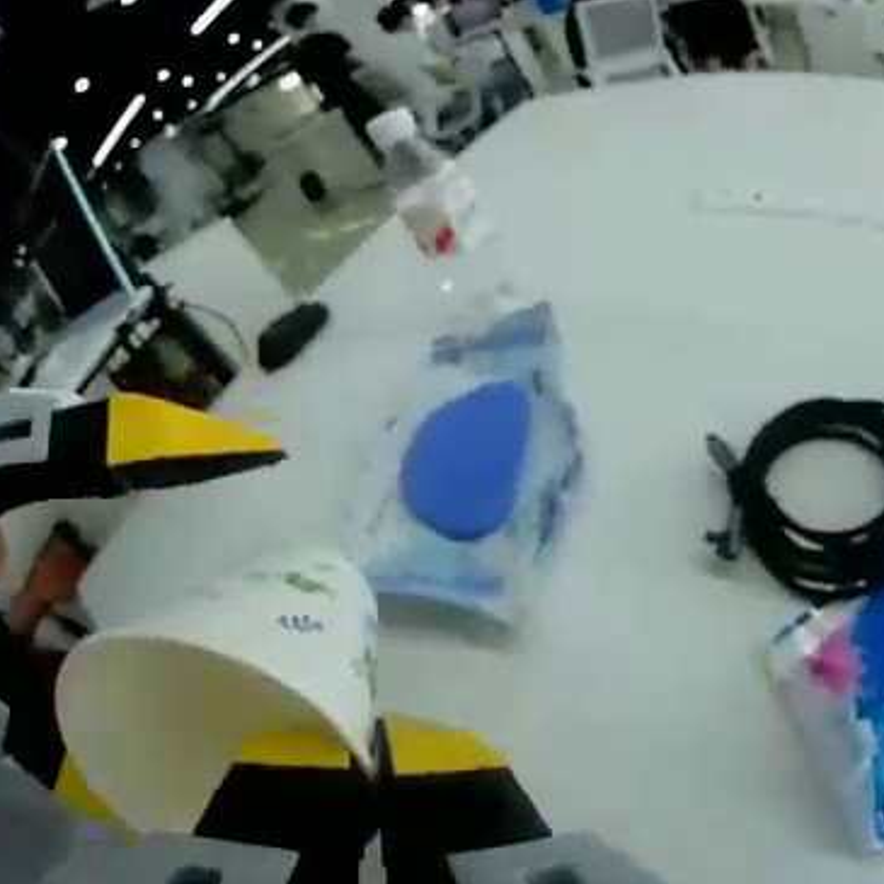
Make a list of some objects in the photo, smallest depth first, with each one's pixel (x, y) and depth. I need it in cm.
blue and clear packet: [492, 580], 22.7 cm
clear plastic bottle: [441, 209], 31.9 cm
black computer mouse: [284, 337], 51.8 cm
computer monitor: [64, 236], 54.5 cm

